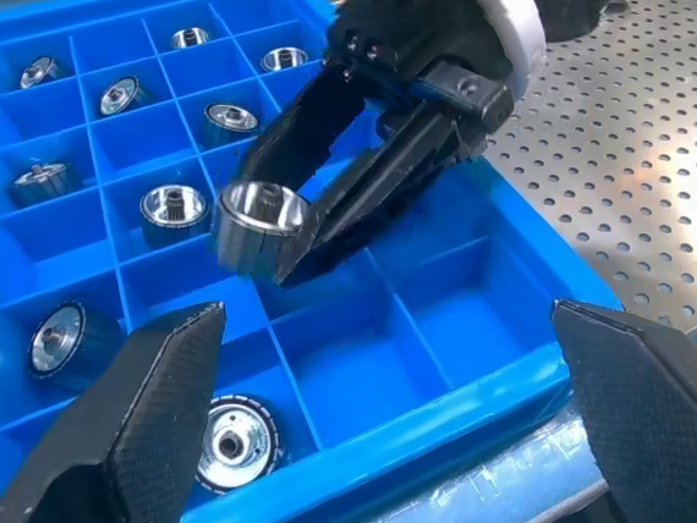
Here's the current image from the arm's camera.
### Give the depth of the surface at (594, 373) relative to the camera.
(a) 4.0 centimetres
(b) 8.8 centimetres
(b) 8.8 centimetres

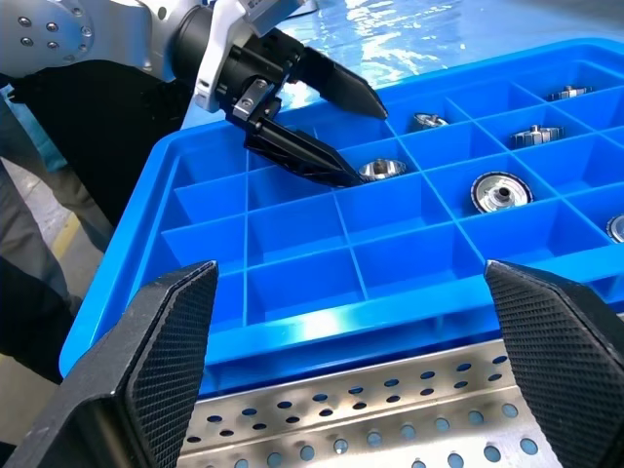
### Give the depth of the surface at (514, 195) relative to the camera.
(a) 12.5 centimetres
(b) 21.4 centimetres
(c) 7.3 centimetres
(b) 21.4 centimetres

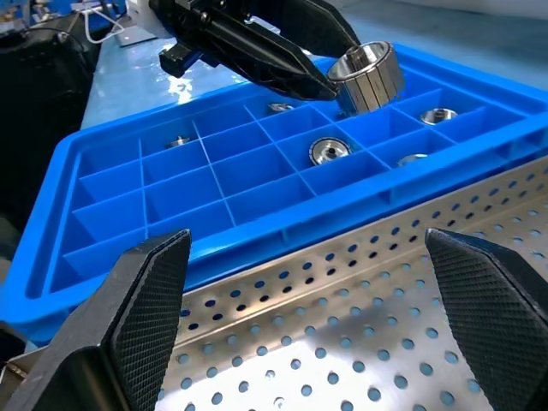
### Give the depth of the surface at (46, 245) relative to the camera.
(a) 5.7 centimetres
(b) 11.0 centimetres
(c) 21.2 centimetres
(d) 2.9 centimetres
(c) 21.2 centimetres

